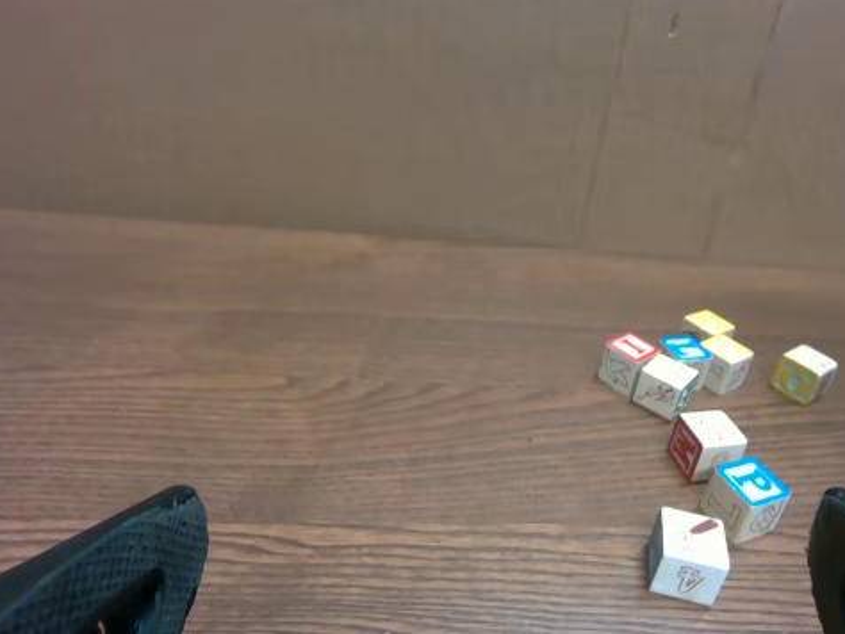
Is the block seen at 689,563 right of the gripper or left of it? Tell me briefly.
The block seen at 689,563? right.
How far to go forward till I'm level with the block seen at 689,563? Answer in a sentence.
That'd be 11.6 centimetres.
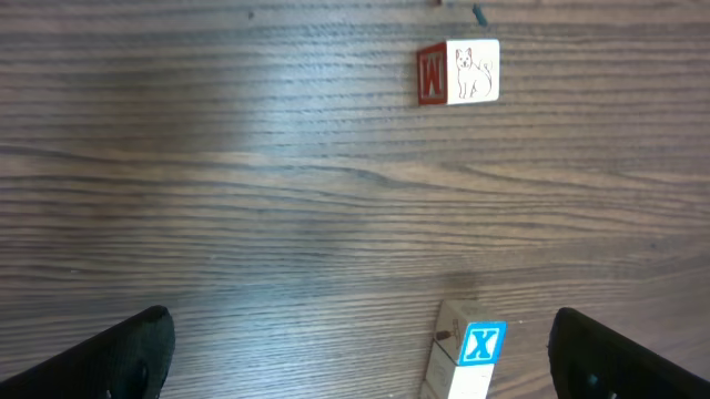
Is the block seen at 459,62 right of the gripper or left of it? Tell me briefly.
The block seen at 459,62? right.
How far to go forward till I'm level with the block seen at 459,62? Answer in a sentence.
That'd be 11.5 centimetres.
